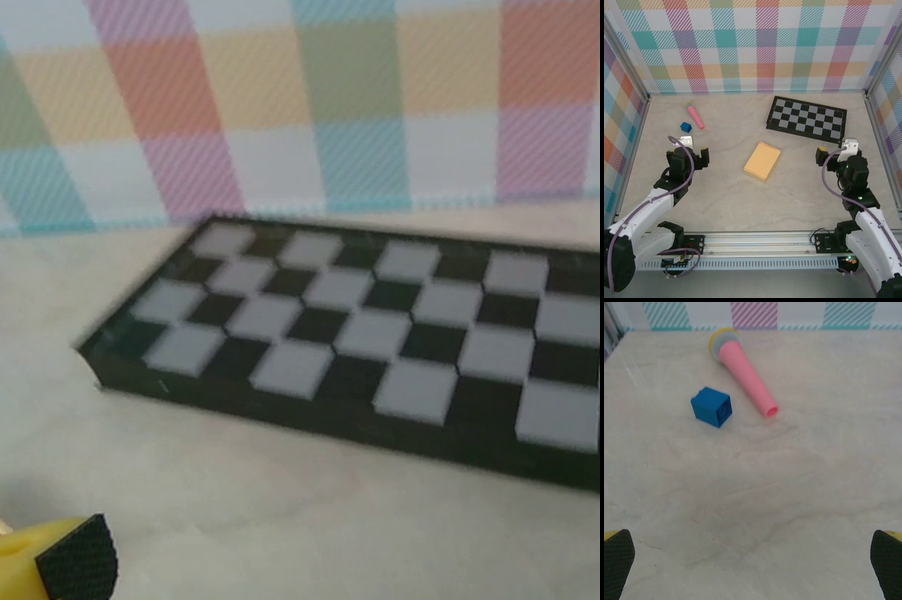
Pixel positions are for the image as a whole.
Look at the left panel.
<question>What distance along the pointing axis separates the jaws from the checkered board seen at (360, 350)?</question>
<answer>24.7 cm</answer>
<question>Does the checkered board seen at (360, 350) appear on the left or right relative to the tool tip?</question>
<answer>left</answer>
